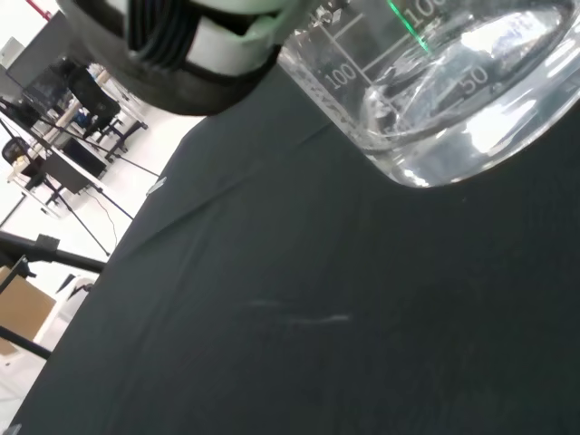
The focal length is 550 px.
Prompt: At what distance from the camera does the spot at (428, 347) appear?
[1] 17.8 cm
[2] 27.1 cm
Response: [2] 27.1 cm

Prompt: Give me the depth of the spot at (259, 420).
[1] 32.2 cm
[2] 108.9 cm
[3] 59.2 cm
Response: [1] 32.2 cm

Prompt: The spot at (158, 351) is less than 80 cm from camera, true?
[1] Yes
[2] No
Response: [1] Yes

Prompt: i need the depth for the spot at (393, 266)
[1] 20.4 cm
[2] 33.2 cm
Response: [2] 33.2 cm

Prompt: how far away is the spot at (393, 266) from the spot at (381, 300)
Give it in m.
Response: 0.024 m

